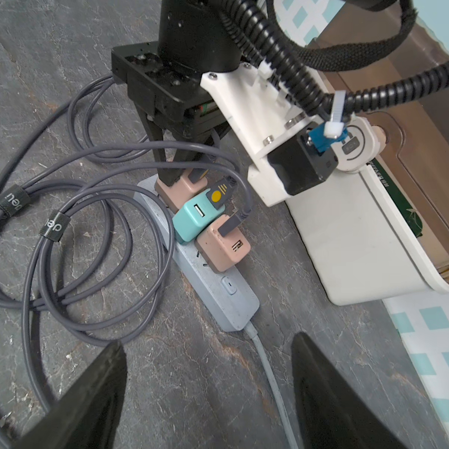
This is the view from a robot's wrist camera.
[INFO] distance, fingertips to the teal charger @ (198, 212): 14 cm
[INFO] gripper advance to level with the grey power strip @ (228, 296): 13 cm
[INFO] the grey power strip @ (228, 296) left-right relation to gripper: Right
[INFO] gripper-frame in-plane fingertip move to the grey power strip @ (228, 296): Right by 2 cm, then down by 9 cm
